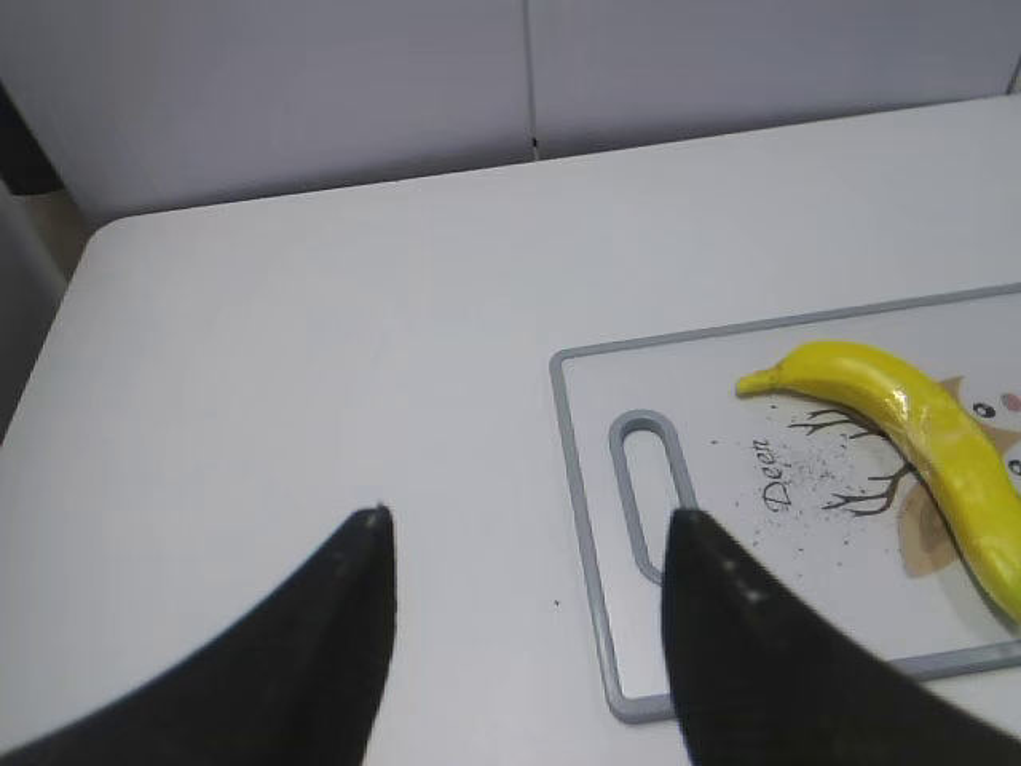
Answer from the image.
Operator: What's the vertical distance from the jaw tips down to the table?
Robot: 28.4 centimetres
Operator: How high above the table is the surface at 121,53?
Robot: 12.9 centimetres
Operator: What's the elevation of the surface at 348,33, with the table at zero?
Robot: 11.9 centimetres
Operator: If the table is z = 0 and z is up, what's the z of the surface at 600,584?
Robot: 0.0 centimetres
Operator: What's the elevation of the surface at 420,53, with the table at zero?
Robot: 9.5 centimetres
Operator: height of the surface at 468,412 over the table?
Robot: 0.0 centimetres
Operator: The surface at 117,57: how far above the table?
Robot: 12.7 centimetres
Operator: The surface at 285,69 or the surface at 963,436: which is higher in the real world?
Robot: the surface at 285,69
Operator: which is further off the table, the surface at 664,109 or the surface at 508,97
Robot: the surface at 508,97
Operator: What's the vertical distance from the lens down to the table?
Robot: 39.6 centimetres
